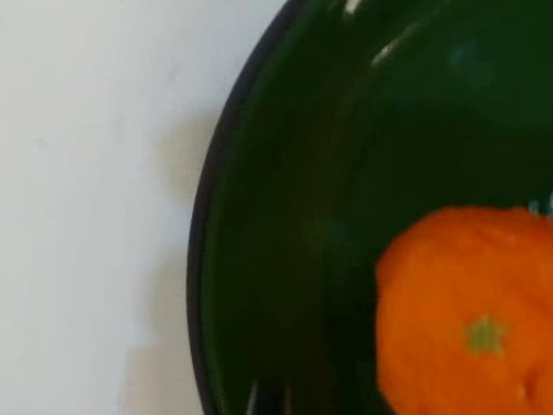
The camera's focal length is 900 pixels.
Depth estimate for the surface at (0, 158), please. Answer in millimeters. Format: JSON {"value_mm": 282}
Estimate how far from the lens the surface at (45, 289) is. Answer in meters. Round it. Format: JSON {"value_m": 0.28}
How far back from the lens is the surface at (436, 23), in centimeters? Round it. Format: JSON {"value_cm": 24}
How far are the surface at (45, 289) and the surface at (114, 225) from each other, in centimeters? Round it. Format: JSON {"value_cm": 3}
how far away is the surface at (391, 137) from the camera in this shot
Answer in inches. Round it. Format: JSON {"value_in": 10}
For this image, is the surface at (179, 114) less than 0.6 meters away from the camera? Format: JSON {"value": true}
